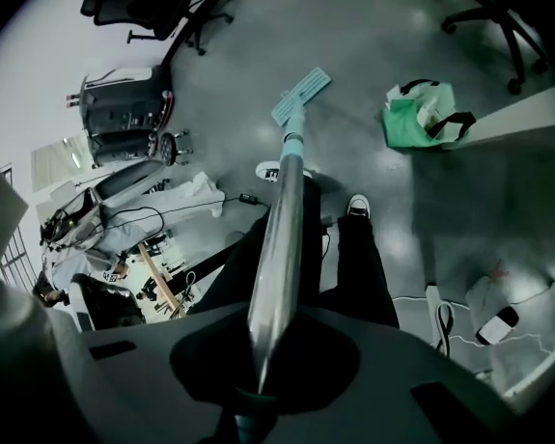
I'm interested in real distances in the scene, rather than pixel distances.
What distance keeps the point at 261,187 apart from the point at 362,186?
2.044 ft

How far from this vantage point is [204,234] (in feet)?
5.605

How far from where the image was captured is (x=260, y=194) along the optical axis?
1.003m

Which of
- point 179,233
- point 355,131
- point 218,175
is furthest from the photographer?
point 179,233

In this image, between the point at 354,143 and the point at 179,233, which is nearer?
the point at 354,143

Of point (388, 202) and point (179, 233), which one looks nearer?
point (388, 202)

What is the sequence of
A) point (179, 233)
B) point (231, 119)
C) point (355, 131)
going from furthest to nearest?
point (179, 233) > point (231, 119) > point (355, 131)

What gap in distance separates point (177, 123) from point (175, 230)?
186.4 centimetres

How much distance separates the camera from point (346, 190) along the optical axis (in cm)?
69.0

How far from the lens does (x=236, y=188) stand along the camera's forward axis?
43.68 inches

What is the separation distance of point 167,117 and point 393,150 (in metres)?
2.233

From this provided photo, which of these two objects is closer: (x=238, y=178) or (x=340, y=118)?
(x=340, y=118)

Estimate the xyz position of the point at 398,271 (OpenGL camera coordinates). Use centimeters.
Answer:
(65.5, -26.1, -64.1)

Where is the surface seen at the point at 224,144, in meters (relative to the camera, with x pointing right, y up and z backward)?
(-0.408, 0.611, -1.027)

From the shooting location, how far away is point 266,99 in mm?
742

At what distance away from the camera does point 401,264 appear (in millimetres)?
626

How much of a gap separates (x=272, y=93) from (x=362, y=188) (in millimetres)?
742

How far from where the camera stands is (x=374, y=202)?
2.073 ft

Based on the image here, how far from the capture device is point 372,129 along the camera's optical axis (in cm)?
53.2

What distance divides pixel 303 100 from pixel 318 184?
1.472 feet

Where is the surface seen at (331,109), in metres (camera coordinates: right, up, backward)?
(0.266, 0.547, -0.595)

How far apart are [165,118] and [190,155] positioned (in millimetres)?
737

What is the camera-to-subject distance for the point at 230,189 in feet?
3.795
